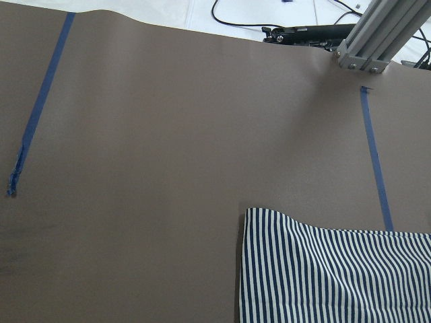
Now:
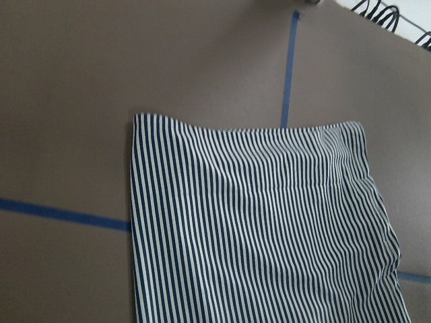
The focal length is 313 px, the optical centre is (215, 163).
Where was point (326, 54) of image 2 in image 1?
[407, 122]
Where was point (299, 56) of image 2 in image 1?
[379, 132]
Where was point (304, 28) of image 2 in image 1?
[375, 101]
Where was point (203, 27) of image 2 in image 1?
[275, 129]
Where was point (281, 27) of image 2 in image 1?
[352, 108]
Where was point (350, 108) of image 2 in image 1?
out of view
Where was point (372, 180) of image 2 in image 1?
out of view
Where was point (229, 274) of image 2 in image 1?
out of view
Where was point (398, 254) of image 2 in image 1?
out of view
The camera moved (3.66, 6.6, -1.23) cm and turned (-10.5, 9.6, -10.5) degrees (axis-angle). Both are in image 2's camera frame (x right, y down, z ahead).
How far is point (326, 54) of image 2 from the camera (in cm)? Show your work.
Match in image 1: (407, 122)
Lens distortion: small
Corrected for the turn = (407, 122) rotated by (10.5, -9.6, 10.5) degrees = (354, 98)
Shift in y = 98 - 54 = 44 px
Pixels from centre = 98 - 163 = -65 px
Depth = (focal length * move down - pixels from centre * move ahead) / shift = (313 * 6.6 - (-65) * (-1.23)) / 44 = (2065.8 - 79.95) / 44 = 1985.85 / 44 = 45.1 cm
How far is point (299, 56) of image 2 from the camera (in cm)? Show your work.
Match in image 1: (379, 132)
Lens distortion: small
Corrected for the turn = (379, 132) rotated by (10.5, -9.6, 10.5) degrees = (328, 102)
Shift in y = 102 - 56 = 46 px
Pixels from centre = 102 - 163 = -61 px
Depth = (focal length * move down - pixels from centre * move ahead) / shift = (313 * 6.6 - (-61) * (-1.23)) / 46 = (2065.8 - 75.03) / 46 = 1990.77 / 46 = 43.3 cm
